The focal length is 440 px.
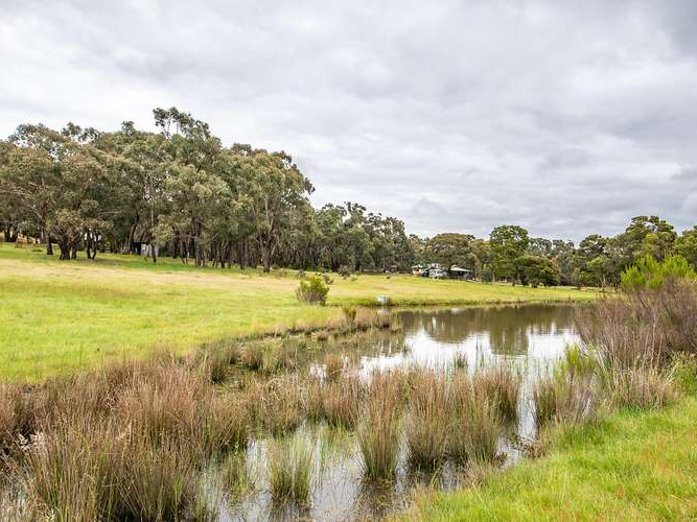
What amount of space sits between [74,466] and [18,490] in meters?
0.99

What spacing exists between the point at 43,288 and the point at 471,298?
33.4 metres

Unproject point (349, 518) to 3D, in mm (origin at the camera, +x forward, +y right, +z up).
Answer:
(4840, 12, -2856)

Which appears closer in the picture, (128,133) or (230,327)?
(230,327)

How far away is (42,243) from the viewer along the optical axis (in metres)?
63.1

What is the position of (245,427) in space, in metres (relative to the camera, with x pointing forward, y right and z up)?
(6.67, -1.57, -2.54)

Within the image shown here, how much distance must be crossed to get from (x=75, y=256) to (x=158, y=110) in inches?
838

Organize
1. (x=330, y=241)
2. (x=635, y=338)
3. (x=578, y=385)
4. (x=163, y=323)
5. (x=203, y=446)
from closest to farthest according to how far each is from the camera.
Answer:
1. (x=203, y=446)
2. (x=578, y=385)
3. (x=635, y=338)
4. (x=163, y=323)
5. (x=330, y=241)

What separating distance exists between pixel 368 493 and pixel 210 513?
1857 mm

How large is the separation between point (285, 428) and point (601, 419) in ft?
15.5

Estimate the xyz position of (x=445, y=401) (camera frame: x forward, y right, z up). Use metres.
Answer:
(6.80, 1.52, -2.20)

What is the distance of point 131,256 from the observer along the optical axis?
5673 centimetres

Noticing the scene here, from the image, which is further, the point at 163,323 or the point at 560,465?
the point at 163,323

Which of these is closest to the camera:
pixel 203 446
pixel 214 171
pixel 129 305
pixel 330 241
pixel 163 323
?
pixel 203 446

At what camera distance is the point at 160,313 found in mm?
18329

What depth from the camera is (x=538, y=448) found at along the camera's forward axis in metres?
5.96

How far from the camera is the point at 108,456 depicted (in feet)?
15.0

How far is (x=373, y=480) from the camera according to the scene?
5675 millimetres

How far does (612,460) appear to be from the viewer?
191 inches

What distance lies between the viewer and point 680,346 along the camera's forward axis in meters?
9.28

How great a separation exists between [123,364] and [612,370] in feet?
30.7

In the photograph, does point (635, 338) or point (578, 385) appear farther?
point (635, 338)

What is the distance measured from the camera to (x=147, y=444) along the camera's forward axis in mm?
4895
